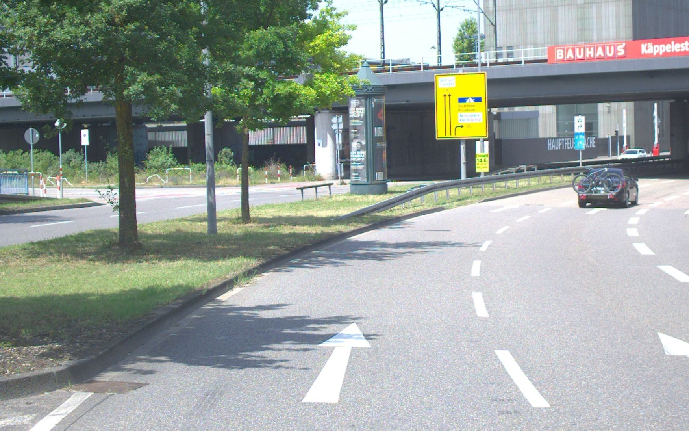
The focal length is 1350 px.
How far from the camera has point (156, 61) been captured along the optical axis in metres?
21.8

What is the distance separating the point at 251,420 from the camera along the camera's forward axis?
8786 millimetres

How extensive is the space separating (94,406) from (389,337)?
467cm

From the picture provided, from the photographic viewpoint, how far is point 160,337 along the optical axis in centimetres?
1278

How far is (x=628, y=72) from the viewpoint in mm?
78811

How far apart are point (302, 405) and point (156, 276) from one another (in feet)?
30.9

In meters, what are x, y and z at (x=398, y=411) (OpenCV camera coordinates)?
(0.36, 1.32, 9.17)

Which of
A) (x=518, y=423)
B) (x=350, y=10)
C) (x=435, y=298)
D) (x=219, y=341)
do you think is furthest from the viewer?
(x=350, y=10)

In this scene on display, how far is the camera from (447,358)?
11.9m

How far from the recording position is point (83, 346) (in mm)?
11068

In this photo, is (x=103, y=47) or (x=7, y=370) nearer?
(x=7, y=370)

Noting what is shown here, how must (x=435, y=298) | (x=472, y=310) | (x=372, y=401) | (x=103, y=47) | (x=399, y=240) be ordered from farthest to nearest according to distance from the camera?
(x=399, y=240) → (x=103, y=47) → (x=435, y=298) → (x=472, y=310) → (x=372, y=401)

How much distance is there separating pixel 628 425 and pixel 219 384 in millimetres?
3174

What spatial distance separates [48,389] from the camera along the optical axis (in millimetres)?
9538

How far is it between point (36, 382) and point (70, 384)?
0.35 m

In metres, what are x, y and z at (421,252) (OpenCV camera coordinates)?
(1.51, 0.72, 26.35)

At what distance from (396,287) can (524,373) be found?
7.78 metres

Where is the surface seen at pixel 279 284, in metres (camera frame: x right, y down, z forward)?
(-0.91, 0.96, 18.95)

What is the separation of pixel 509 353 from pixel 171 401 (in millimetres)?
3986

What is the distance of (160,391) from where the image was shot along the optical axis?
996 centimetres

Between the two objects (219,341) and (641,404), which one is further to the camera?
(219,341)

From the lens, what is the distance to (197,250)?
2378 centimetres

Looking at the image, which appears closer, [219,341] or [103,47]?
[219,341]
